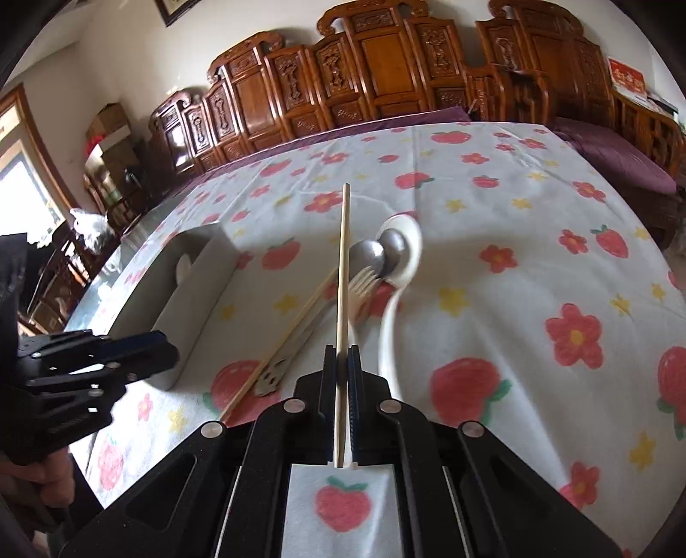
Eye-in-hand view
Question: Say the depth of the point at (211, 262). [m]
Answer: 0.274 metres

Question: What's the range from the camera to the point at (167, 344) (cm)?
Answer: 14.4 centimetres

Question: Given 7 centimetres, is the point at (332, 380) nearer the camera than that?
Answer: no

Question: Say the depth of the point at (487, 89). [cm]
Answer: 53.5 centimetres

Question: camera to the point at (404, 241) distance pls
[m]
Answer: 0.225 metres

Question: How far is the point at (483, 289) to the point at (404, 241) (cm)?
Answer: 8.0 centimetres

